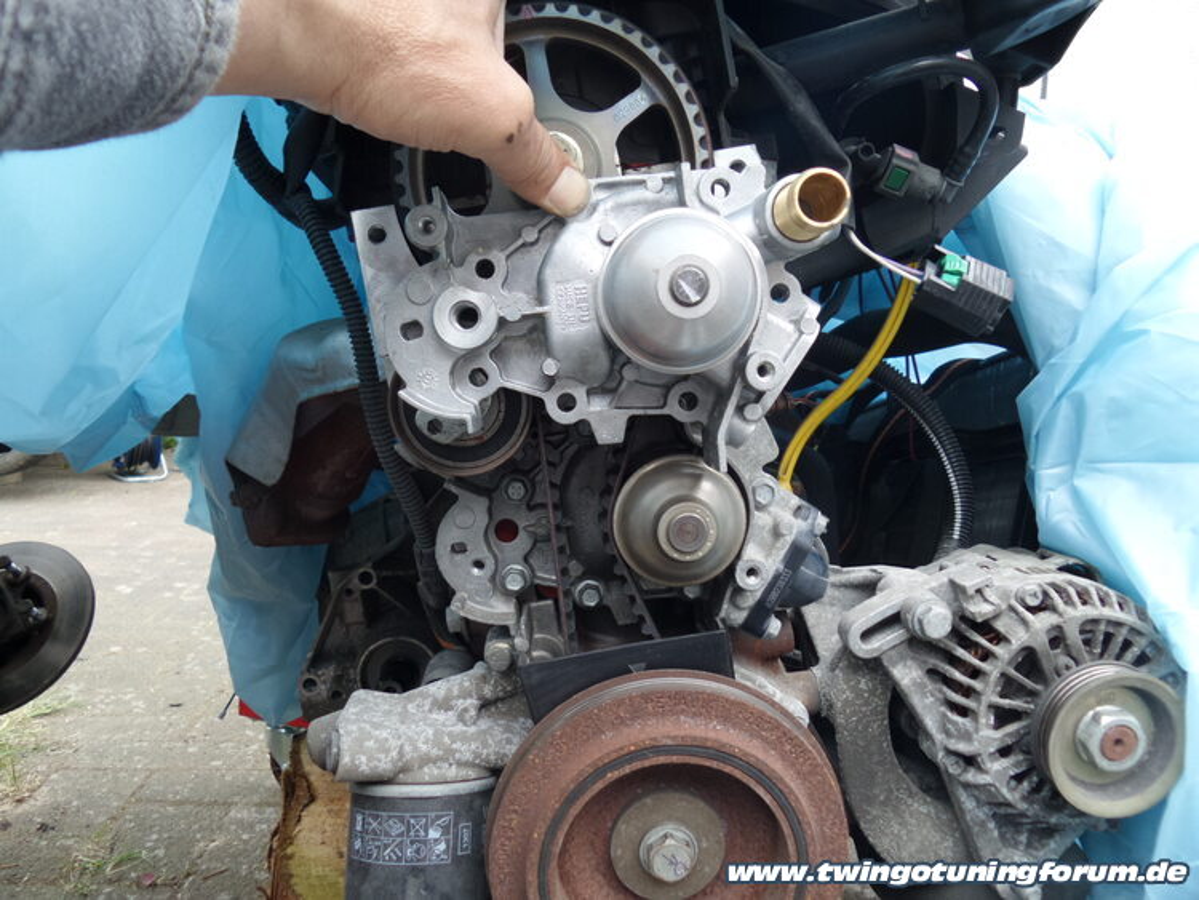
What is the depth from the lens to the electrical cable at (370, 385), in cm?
45.0
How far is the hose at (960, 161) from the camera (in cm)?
48.0
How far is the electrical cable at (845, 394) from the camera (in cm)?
41.0
